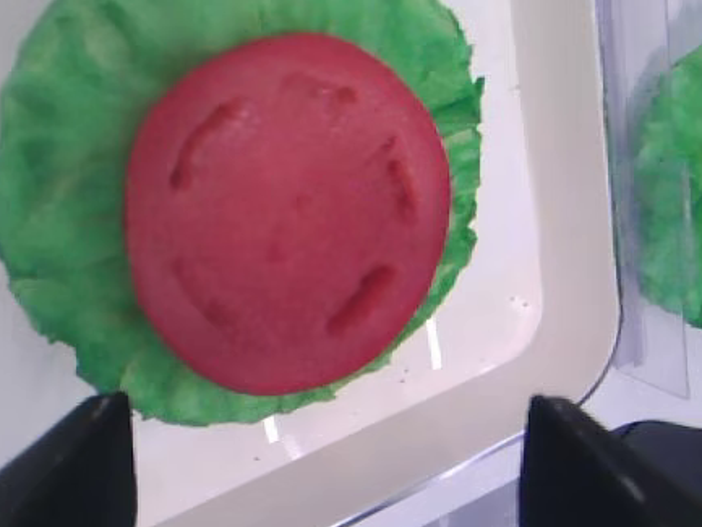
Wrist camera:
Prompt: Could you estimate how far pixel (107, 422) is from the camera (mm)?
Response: about 105 mm

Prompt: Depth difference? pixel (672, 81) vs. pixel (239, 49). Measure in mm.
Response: about 82 mm

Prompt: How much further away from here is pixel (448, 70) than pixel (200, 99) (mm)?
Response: about 36 mm

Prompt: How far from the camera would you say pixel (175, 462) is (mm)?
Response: about 216 mm

